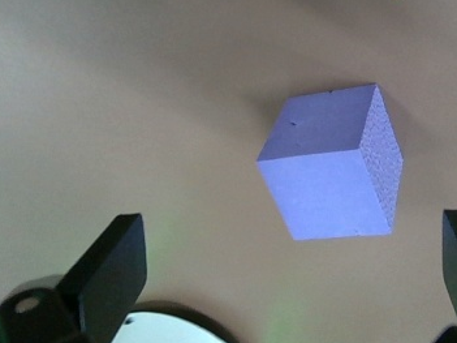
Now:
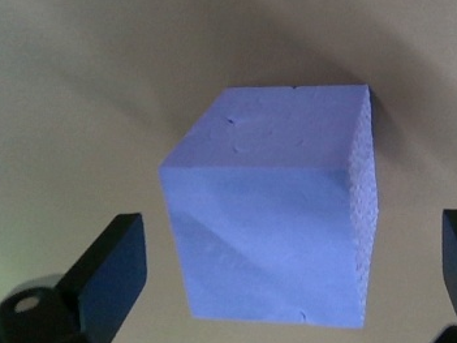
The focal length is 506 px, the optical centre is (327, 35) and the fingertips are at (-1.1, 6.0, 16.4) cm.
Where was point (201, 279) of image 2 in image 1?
[294, 218]
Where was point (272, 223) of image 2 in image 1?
[326, 183]
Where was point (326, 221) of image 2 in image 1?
[355, 178]
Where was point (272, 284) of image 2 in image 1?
[334, 216]
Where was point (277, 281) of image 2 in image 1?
[337, 214]
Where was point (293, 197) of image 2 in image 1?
[334, 168]
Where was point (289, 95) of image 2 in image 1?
[327, 98]
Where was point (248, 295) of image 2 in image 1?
[322, 224]
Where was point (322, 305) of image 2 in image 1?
[365, 224]
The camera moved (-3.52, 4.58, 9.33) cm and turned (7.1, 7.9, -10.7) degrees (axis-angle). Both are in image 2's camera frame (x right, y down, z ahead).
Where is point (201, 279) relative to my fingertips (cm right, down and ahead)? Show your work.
Same point in image 1: (294, 218)
Lens distortion: small
Corrected for the turn = (294, 218) rotated by (-7.1, -7.9, 10.7) degrees = (177, 281)
Parallax in x = 177 − 201 = -24 px
Pixels from centre = 177 − 327 = -150 px
Depth = (focal length × move right − pixels from centre × move ahead) / parallax = (506 × (-3.52) − (-150) × 9.33) / (-24) = (-1781.12 − (-1399.5)) / (-24) = -381.62 / (-24) = 15.9 cm
Right of the camera = (x − centre x) × depth / focal length = (201 − 327) × 15.9 / 506 = -4.0 cm
Down from the camera = (y − centre y) × depth / focal length = (279 − 35) × 15.9 / 506 = 7.7 cm
Offset = (right, down, depth) − fingertips = (-4.0, 7.7, 15.9) − (-1.1, 6.0, 16.4) = (-2.9, 1.7, -0.5) cm
Between the fingers? maybe
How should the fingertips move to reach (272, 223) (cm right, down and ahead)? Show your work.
Same point in image 1: (326, 183)
Lens distortion: small
Corrected for the turn = (326, 183) rotated by (-7.1, -7.9, 10.7) degrees = (219, 247)
Parallax in x = 219 − 272 = -53 px
Pixels from centre = 219 − 327 = -108 px
Depth = (focal length × move right − pixels from centre × move ahead) / parallax = (506 × (-3.52) − (-108) × 9.33) / (-53) = (-1781.12 − (-1007.64)) / (-53) = -773.48 / (-53) = 14.6 cm
Right of the camera = (x − centre x) × depth / focal length = (272 − 327) × 14.6 / 506 = -1.6 cm
Down from the camera = (y − centre y) × depth / focal length = (223 − 35) × 14.6 / 506 = 5.4 cm
Offset = (right, down, depth) − fingertips = (-1.6, 5.4, 14.6) − (-1.1, 6.0, 16.4) = (-0.5, -0.6, -1.8) cm
Between the fingers? yes
